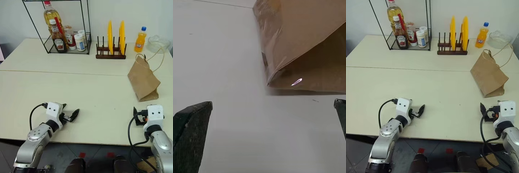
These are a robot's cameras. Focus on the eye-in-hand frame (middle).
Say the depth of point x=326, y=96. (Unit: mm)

I'd say 173 millimeters.

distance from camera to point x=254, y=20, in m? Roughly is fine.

It's 0.27 meters away.

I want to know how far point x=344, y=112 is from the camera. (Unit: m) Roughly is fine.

0.09 meters from the camera.

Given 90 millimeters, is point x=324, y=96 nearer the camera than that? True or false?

False

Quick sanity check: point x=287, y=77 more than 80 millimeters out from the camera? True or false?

True

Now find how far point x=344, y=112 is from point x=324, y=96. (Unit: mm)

It's about 81 millimeters.

